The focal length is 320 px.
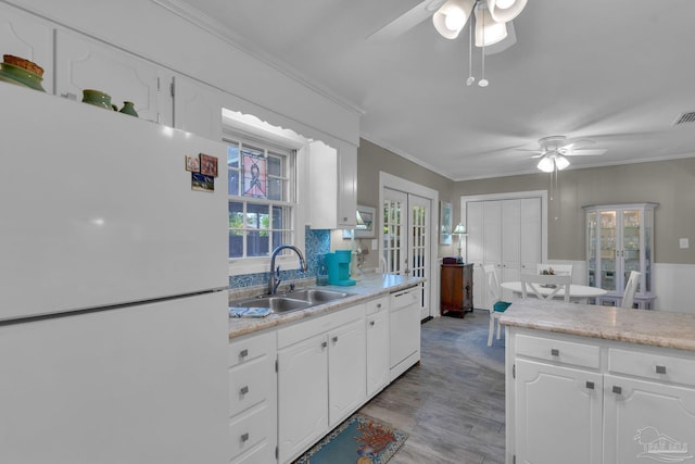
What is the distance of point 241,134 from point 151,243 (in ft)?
5.33

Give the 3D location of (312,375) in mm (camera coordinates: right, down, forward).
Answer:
(-215, 873, 1963)

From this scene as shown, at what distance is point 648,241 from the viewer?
175 inches

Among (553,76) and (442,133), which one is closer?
(553,76)

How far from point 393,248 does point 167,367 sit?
3533mm

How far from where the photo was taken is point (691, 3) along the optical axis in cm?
160

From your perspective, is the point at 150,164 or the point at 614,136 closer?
the point at 150,164

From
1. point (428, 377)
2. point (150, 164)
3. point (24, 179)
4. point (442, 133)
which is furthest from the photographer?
point (442, 133)

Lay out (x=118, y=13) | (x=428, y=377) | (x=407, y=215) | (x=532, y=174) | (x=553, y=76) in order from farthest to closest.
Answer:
(x=532, y=174) > (x=407, y=215) > (x=428, y=377) > (x=553, y=76) > (x=118, y=13)

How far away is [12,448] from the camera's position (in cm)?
71

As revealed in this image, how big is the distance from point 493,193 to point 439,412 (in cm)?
437

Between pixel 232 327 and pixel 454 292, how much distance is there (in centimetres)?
440

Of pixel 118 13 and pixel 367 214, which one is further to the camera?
pixel 367 214

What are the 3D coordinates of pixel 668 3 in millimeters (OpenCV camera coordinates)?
(1590, -1130, 1596)

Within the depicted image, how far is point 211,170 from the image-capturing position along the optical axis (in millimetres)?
1156

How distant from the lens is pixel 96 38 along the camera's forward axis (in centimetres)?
132

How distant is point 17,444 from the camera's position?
720 mm

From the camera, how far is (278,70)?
84.6 inches

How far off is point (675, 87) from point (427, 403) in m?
3.11

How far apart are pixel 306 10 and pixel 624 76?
229cm

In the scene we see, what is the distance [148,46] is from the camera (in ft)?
4.83

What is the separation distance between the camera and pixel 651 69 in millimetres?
2207

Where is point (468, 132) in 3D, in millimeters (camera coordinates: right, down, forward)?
(1336, -1103, 3555)
